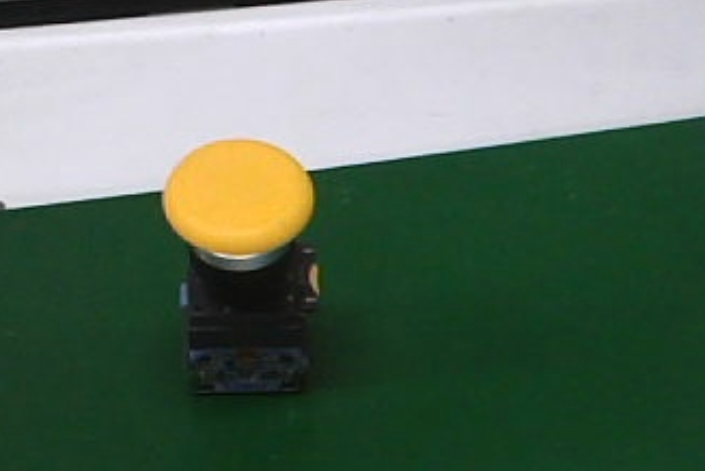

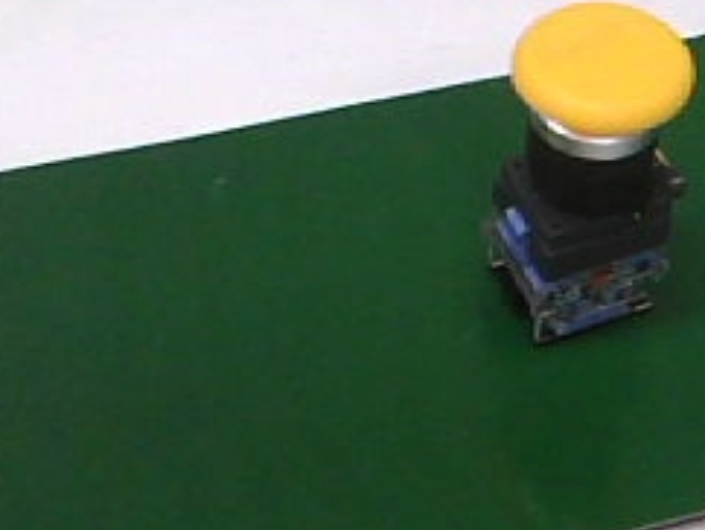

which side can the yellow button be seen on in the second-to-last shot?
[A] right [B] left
B
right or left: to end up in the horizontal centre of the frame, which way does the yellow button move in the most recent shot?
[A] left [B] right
A
